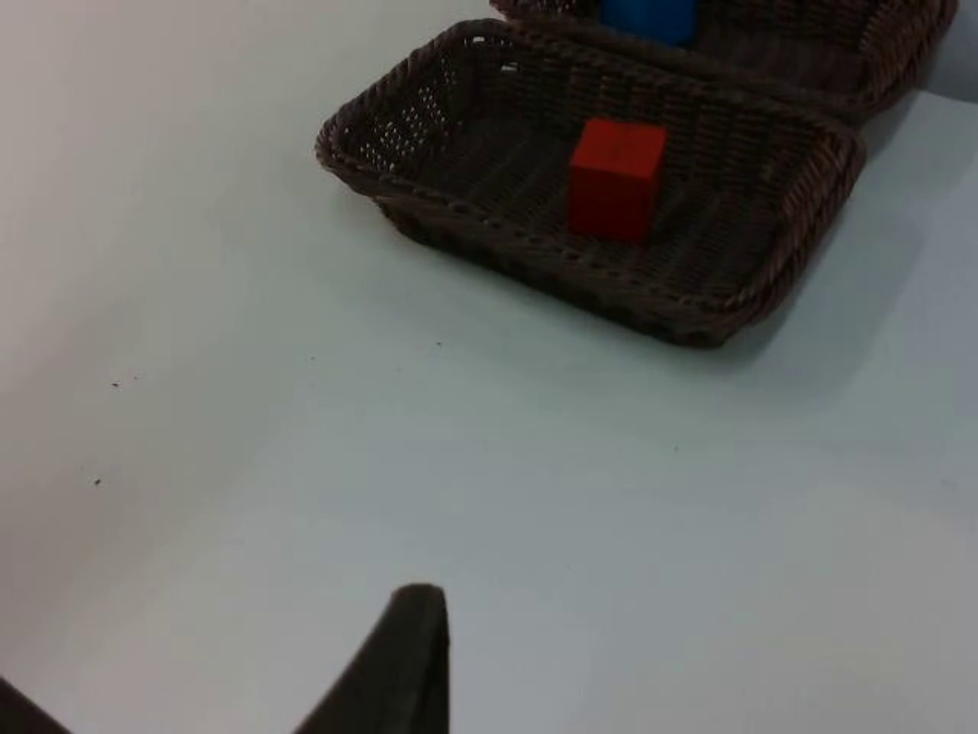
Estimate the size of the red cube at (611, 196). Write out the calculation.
Physical size ≈ 7.0 cm
Opposite edges: (604, 239), (624, 121)
Size in pixels = √((624 − 604)² + (239 − 121)²) = 120 px
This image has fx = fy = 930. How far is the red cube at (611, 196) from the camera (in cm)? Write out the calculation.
Depth = focal length × physical size ÷ size in pixels = 930 × 7.0 ÷ 120 = 54.2 cm
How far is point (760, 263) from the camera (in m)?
0.548
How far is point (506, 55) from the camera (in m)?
0.640
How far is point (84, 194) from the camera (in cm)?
63.5
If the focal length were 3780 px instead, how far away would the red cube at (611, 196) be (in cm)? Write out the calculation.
Depth = focal length × physical size ÷ size in pixels = 3780 × 7.0 ÷ 120 = 220.5 cm
